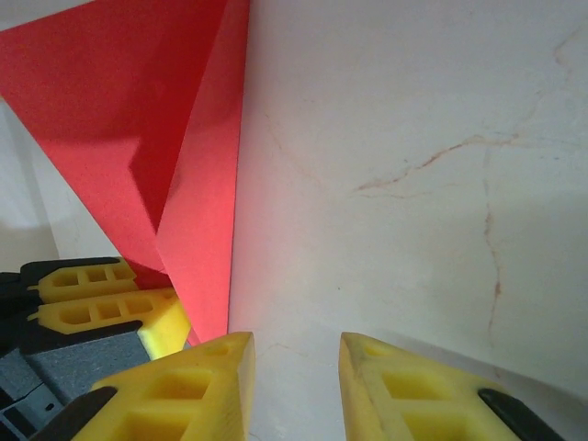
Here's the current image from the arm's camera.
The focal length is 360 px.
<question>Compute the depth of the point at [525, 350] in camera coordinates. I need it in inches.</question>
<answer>3.3 inches</answer>
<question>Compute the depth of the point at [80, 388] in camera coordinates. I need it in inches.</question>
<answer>5.3 inches</answer>
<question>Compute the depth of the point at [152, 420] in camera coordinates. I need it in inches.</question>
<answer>2.3 inches</answer>
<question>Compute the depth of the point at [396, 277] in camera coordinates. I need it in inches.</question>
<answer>4.2 inches</answer>
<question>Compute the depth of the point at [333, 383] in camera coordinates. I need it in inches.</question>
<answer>5.5 inches</answer>
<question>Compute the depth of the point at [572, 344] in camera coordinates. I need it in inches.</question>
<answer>3.0 inches</answer>
